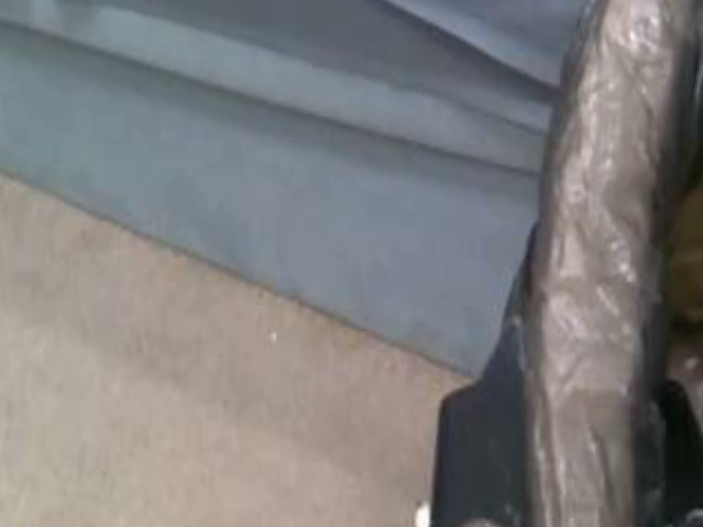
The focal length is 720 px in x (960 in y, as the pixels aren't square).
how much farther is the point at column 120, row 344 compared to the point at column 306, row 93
194 mm
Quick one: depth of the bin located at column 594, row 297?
100 mm
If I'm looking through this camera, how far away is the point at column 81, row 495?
625 mm
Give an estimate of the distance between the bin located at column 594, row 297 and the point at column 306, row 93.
451 mm
